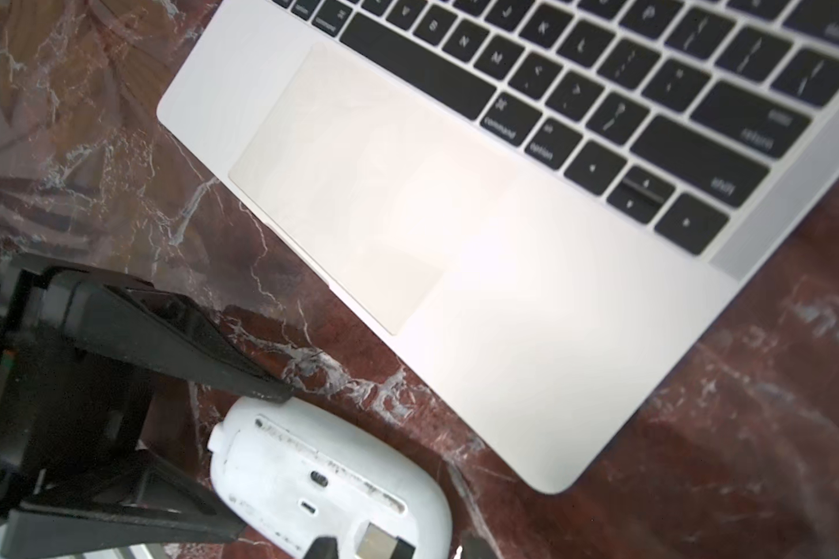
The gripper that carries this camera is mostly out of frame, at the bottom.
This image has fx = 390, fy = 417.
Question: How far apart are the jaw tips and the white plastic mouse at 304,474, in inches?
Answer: 2.8 inches

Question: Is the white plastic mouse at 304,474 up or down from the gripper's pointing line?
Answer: down

